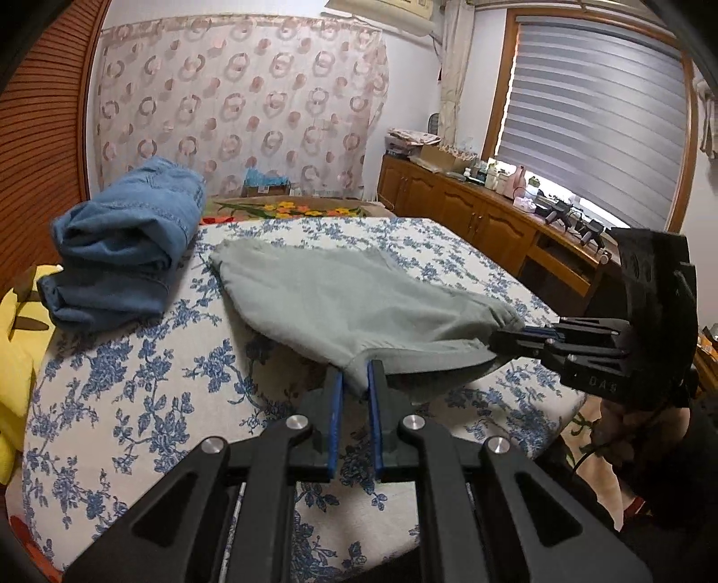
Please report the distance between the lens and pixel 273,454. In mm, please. 61 millimetres
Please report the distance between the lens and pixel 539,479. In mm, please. 47 millimetres
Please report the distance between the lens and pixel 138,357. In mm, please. 181 millimetres
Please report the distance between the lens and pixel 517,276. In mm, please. 1296 millimetres
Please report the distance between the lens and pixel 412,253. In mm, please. 435 millimetres
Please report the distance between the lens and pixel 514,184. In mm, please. 1405 millimetres
